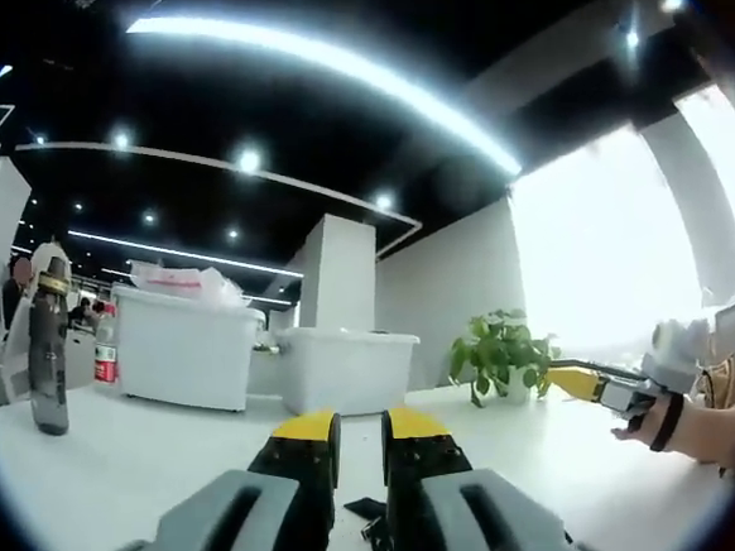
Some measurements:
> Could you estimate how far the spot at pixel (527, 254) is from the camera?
2.31 m
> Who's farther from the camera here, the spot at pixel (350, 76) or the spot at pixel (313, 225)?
The spot at pixel (313, 225)
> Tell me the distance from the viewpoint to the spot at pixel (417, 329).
3.53 m
